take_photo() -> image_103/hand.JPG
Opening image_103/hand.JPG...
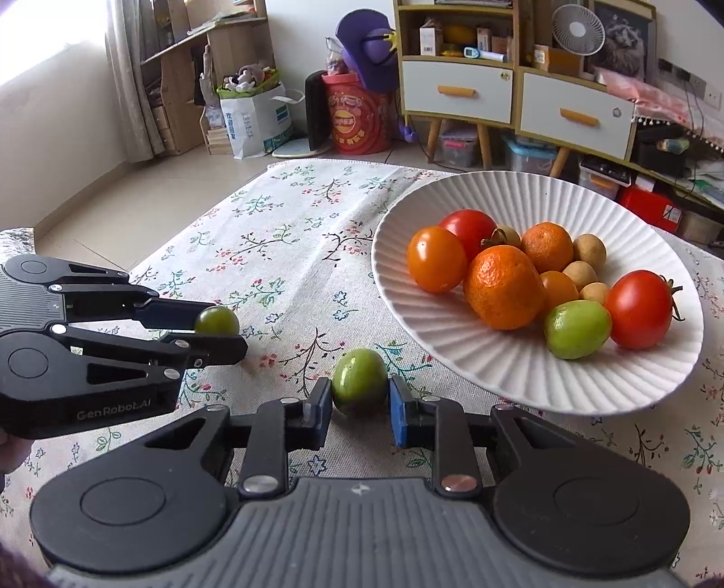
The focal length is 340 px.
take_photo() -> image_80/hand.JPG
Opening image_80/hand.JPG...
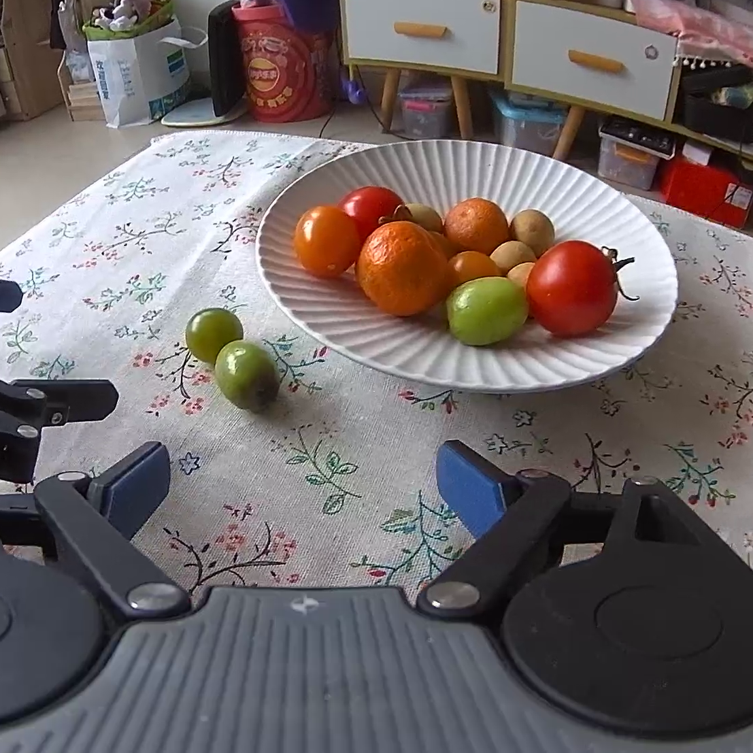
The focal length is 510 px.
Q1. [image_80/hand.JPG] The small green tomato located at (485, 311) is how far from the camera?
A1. ~7.5 in

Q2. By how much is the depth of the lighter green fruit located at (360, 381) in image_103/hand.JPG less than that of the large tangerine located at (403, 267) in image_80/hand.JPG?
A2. 2.7 in

